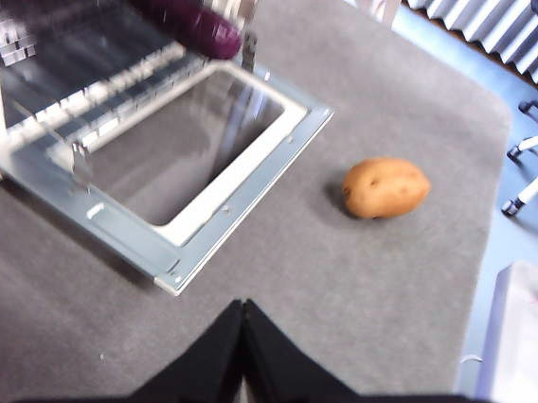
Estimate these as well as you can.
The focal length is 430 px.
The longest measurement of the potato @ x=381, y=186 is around 3.6 inches.
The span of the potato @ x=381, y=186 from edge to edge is 2.4 inches.
